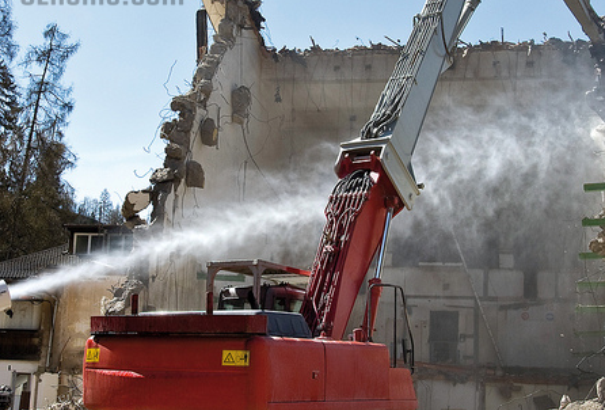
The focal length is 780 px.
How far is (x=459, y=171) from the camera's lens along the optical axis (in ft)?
60.5

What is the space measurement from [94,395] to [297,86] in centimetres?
1406

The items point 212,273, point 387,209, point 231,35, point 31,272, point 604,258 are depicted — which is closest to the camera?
point 212,273

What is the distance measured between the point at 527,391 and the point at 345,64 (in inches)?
357

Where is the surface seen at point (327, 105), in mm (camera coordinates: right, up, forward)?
(645, 2542, 19937)

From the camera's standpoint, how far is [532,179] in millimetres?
18516

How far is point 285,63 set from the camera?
65.3 feet

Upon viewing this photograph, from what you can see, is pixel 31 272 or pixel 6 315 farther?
pixel 31 272

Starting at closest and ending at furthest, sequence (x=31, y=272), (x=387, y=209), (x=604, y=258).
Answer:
(x=387, y=209), (x=604, y=258), (x=31, y=272)

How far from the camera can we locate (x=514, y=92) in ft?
61.6

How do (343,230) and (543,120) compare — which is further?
(543,120)

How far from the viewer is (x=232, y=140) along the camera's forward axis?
17169 mm

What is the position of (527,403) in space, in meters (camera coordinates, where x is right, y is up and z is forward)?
(4.96, -4.39, 16.87)

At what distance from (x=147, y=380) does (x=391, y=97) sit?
5.17m

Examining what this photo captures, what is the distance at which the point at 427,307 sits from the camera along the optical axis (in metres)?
18.3

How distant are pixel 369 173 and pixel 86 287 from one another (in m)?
9.81

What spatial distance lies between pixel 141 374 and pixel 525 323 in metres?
13.0

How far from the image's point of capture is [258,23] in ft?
61.0

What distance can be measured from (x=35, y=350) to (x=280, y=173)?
711cm

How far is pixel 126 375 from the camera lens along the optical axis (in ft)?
21.9

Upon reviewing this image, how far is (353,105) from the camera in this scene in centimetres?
1974

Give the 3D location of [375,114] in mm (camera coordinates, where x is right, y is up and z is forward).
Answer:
(922, 1143, 9881)

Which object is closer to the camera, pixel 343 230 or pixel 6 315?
pixel 343 230
